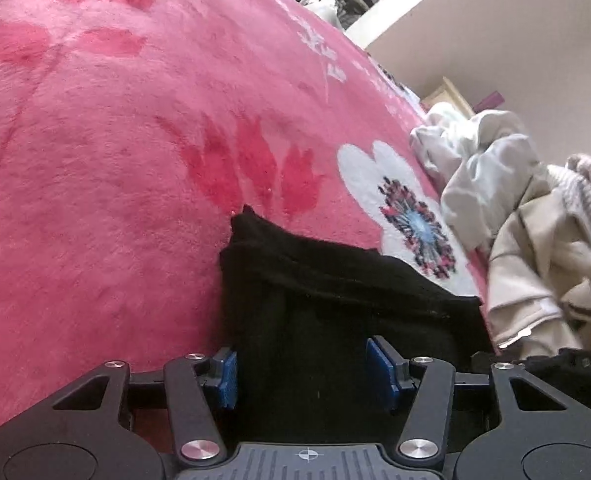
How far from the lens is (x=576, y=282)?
0.45 m

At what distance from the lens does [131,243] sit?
0.14 metres

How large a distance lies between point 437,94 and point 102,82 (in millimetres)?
1763

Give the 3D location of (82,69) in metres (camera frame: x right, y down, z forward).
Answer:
(-0.119, -0.095, 0.165)

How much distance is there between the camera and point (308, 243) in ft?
0.61

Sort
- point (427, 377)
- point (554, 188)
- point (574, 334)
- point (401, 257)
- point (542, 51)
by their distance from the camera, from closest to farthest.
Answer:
point (427, 377)
point (401, 257)
point (574, 334)
point (554, 188)
point (542, 51)

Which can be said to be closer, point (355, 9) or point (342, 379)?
point (342, 379)

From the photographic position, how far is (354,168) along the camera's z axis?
33.5 centimetres

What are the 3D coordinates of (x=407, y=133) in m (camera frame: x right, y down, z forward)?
(0.169, -0.164, 0.532)

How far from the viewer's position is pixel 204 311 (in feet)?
0.48

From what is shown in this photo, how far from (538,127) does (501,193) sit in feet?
4.82

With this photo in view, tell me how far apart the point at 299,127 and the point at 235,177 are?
115mm

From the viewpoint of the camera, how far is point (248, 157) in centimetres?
23.1

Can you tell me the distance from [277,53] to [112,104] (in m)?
0.24

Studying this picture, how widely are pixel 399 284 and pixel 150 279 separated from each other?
0.450 ft

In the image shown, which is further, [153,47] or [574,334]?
[574,334]

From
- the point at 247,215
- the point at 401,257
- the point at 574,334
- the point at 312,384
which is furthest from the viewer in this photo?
the point at 574,334

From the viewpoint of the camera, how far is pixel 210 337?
141 millimetres

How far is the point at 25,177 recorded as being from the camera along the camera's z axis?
0.386ft

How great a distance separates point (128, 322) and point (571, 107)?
204.5 centimetres

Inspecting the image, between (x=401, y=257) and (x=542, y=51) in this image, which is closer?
(x=401, y=257)

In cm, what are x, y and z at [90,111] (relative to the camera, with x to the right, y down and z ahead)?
(-10.3, -6.5, 15.7)

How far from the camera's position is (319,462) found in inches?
2.31
